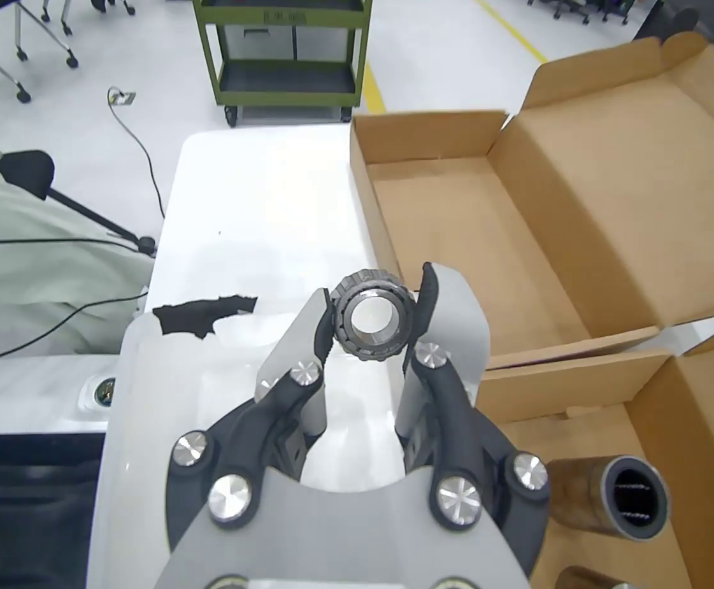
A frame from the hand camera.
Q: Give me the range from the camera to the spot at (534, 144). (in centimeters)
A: 35.7
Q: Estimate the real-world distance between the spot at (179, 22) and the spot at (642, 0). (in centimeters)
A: 516.7
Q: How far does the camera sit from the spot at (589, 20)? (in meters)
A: 2.853
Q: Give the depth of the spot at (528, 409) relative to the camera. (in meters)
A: 0.247
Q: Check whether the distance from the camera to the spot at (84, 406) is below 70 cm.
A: Yep
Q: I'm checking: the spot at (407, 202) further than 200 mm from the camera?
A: Yep
